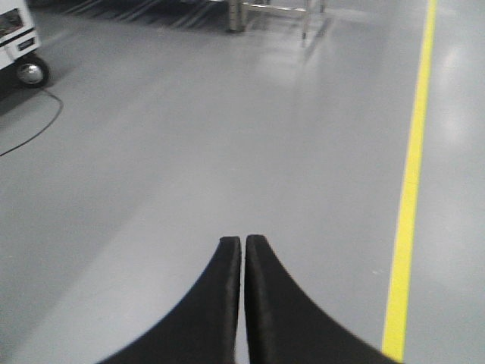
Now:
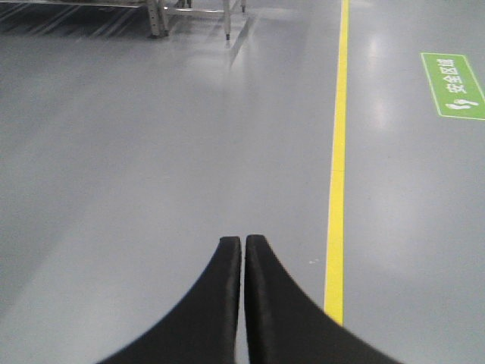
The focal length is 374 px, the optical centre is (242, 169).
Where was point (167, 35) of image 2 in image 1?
[244, 30]
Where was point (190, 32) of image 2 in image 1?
[267, 29]
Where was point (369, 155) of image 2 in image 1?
[446, 171]
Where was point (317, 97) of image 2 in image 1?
[392, 104]
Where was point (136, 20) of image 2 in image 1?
[215, 14]
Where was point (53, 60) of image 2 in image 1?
[136, 47]
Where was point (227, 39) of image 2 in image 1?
[303, 38]
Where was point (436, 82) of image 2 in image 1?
out of view
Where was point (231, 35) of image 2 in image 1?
[308, 34]
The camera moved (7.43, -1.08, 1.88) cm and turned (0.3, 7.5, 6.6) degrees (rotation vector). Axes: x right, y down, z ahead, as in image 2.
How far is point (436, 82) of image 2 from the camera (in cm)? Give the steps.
In image 1: out of view, so can't triangulate
Estimated depth: about 217.7 cm
